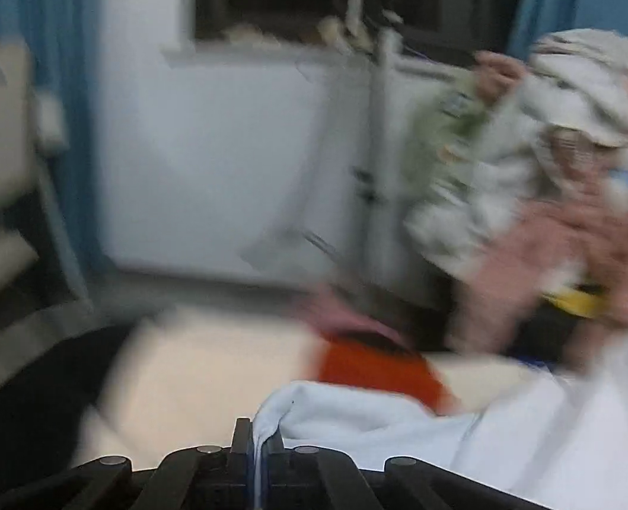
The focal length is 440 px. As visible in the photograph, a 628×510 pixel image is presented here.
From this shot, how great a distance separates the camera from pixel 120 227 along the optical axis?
148.2cm

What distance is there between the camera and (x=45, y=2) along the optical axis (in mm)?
1092

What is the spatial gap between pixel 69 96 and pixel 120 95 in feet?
0.561

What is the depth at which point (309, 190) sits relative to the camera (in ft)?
4.234

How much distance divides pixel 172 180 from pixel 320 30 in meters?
0.672

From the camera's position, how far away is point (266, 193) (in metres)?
1.325

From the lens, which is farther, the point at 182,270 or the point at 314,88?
the point at 182,270

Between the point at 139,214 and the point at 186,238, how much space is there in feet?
0.646

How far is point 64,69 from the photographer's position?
45.93 inches

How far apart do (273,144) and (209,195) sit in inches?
10.77

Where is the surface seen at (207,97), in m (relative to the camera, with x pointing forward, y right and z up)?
(1.246, -0.304, 0.484)

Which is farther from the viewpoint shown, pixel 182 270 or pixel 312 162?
pixel 182 270

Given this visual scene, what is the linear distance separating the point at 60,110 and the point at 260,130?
66.8 centimetres

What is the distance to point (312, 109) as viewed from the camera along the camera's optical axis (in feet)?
3.920

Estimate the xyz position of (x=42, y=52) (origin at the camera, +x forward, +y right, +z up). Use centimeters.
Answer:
(116.8, -87.1, 73.0)

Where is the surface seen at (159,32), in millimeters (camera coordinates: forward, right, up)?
(1186, -446, 712)

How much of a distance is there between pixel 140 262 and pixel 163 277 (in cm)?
16.2

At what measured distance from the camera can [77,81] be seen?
119.7 centimetres

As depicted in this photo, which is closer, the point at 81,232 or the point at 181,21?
the point at 181,21

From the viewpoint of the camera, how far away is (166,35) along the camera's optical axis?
1189mm

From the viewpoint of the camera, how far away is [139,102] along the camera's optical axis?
129.1 centimetres
